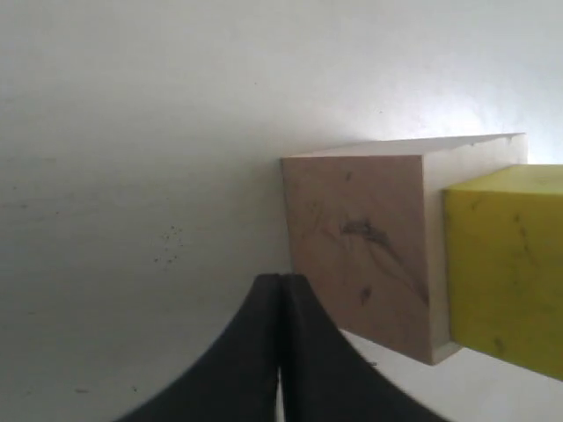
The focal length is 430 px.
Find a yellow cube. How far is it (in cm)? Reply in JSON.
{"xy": [503, 214], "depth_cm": 14.0}
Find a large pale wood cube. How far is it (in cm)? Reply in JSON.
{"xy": [366, 221], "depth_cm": 17.1}
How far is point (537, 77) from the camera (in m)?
0.39
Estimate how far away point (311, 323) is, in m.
0.09
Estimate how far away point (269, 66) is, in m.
0.20
